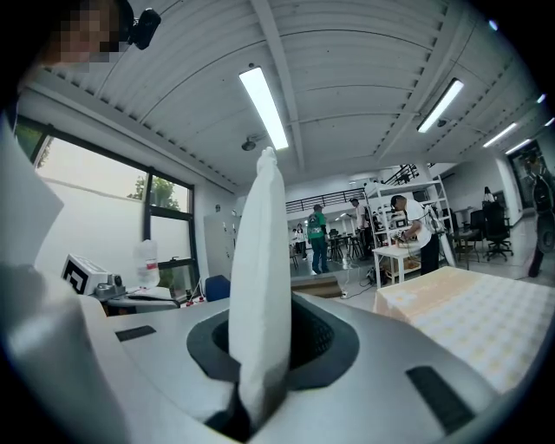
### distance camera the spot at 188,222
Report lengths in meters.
Approximately 2.114 m.

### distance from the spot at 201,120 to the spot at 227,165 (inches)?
Around 44.3 in, point to point.

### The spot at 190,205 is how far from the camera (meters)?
Its depth is about 2.169 m.

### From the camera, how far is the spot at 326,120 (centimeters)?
Maybe 164.4 cm.

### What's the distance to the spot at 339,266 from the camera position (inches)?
It's 122.3 in away.

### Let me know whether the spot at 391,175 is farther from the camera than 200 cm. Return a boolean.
True

